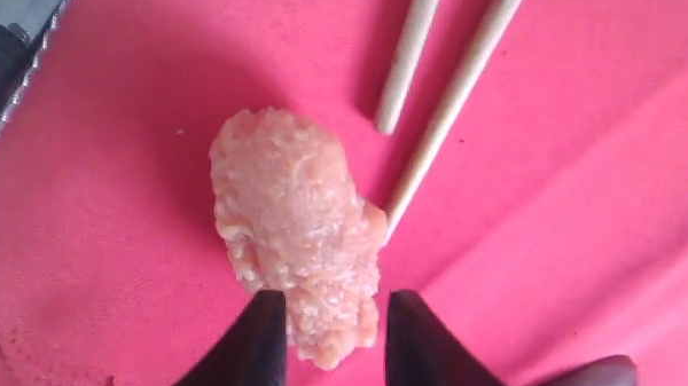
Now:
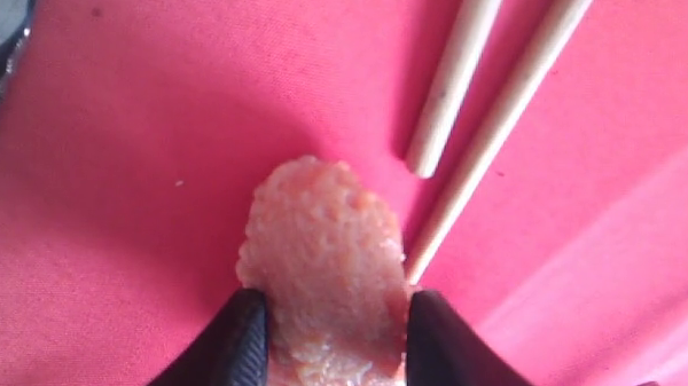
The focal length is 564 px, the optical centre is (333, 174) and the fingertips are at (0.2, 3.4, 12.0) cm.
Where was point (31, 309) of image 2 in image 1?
[57, 241]
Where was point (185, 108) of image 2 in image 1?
[188, 66]
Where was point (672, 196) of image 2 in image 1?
[620, 167]
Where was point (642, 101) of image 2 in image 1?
[584, 79]
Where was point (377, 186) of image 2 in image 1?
[347, 140]
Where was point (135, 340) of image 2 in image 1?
[142, 275]
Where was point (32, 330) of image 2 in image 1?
[57, 261]
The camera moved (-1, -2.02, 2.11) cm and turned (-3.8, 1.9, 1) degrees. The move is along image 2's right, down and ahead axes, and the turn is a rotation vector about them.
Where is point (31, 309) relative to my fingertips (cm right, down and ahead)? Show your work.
Same point in image 1: (57, 241)
Lens distortion: small
With the camera's turn undone = (57, 241) rotated by (3.8, -1.9, -1) degrees = (36, 209)
Disparity in y = 209 - 309 = -100 px
Pixels from centre = 209 - 174 = 35 px
Depth = (focal length * move down - pixels from centre * move ahead) / disparity = (564 * (-2.02) - 35 * 2.11) / (-100) = (-1139.28 - 73.85) / (-100) = -1213.13 / (-100) = 12.1 cm
Right of the camera = (x - centre x) * depth / focal length = (31 - 333) * 12.1 / 564 = -6.5 cm
Down from the camera = (y - centre y) * depth / focal length = (309 - 174) * 12.1 / 564 = 2.9 cm
From the fingertips = (right, down, depth) - fingertips = (-6.5, 2.9, 12.1) - (0.2, 3.4, 12.0) = (-6.7, -0.5, 0.1) cm
Between the fingers? no
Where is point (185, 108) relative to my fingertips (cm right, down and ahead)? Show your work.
Same point in image 1: (188, 66)
Lens distortion: small
With the camera's turn undone = (188, 66) rotated by (3.8, -1.9, -1) degrees = (163, 28)
Disparity in y = 28 - 108 = -80 px
Pixels from centre = 28 - 174 = -146 px
Depth = (focal length * move down - pixels from centre * move ahead) / disparity = (564 * (-2.02) - (-146) * 2.11) / (-80) = (-1139.28 - (-308.06)) / (-80) = -831.22 / (-80) = 10.4 cm
Right of the camera = (x - centre x) * depth / focal length = (185 - 333) * 10.4 / 564 = -2.7 cm
Down from the camera = (y - centre y) * depth / focal length = (108 - 174) * 10.4 / 564 = -1.2 cm
From the fingertips = (right, down, depth) - fingertips = (-2.7, -1.2, 10.4) - (0.2, 3.4, 12.0) = (-2.9, -4.6, -1.6) cm
Between the fingers? no
